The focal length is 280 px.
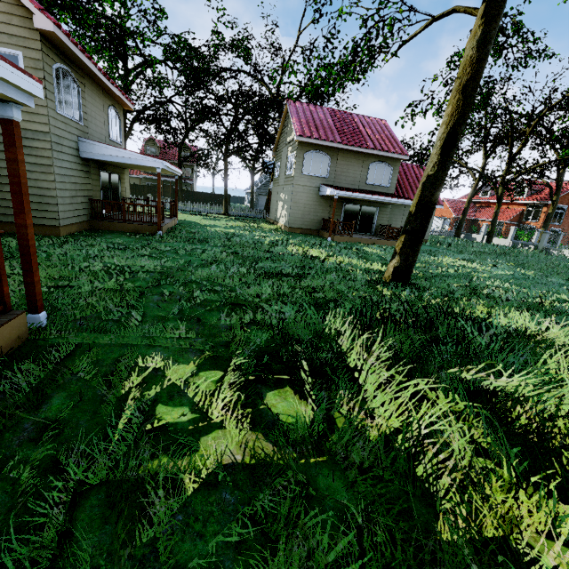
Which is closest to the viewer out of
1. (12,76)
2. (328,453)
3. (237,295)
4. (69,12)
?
(328,453)

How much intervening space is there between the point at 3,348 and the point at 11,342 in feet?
0.47

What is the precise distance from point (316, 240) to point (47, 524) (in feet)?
56.5

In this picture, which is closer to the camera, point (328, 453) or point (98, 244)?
point (328, 453)

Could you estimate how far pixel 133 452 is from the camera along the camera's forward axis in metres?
2.37

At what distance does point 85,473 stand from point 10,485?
1.62ft

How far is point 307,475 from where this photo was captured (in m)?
2.36

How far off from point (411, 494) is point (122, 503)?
2.17 metres

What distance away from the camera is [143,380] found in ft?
10.7

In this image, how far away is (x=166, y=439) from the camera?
8.30ft

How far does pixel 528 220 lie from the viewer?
1604 inches

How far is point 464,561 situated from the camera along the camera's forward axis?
189 centimetres

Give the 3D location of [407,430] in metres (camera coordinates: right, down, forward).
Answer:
(1.16, 1.38, 2.69)

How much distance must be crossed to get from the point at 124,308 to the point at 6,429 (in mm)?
2615

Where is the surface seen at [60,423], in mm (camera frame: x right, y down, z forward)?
(-2012, 1252, 2561)

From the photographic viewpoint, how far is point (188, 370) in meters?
3.25

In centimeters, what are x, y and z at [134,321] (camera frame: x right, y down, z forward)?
(-238, 59, 452)

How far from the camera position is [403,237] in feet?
28.8

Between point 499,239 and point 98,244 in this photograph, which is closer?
point 98,244

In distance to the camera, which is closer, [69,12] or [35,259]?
[35,259]

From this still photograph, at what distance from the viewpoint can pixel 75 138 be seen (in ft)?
35.6

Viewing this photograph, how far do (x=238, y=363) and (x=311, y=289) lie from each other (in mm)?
3927

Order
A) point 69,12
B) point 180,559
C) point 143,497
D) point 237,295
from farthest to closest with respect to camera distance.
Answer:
point 69,12
point 237,295
point 143,497
point 180,559
